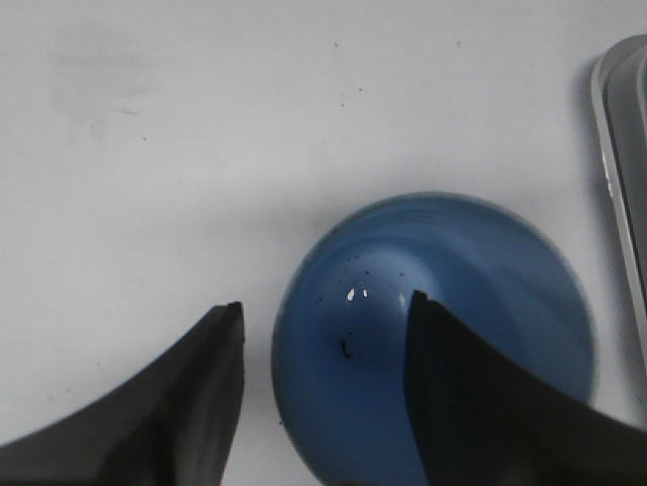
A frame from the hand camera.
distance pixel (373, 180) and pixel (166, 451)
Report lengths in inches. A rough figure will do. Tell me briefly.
I get 5 inches.
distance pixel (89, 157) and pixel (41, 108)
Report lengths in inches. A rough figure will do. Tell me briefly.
I get 1 inch.
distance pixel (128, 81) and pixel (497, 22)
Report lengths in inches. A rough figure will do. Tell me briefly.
I get 6 inches.
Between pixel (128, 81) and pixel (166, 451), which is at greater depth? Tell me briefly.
That would be pixel (128, 81).
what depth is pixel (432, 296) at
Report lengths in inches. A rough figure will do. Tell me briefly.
Looks like 8 inches.
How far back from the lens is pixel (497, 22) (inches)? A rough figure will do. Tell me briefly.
Maybe 8 inches.
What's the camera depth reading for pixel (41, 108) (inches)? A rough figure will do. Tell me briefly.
It's 7 inches away.
